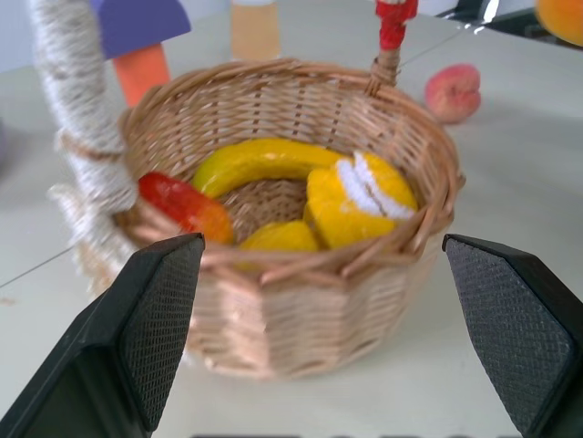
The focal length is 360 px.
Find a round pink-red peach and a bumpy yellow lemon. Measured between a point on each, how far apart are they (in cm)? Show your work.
Round pink-red peach: at (454, 90), depth ≈ 37.4 cm
Bumpy yellow lemon: at (281, 237), depth ≈ 21.9 cm
Gap in the image plane ≈ 22.9 cm
Depth gap = 37.4 − 21.9 = 15.5 cm
Total distance = √(gap in the image plane² + depth gap²) = √(22.9² + 15.5²) = 27.7 cm
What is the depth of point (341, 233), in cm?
21.5
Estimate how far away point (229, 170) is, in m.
0.28
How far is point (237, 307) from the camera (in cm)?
15.0
